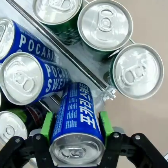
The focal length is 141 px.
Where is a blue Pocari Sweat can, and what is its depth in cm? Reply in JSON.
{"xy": [77, 117], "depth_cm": 11.9}
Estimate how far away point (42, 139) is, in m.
0.10
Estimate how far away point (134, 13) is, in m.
0.26
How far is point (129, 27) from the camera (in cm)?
12.2
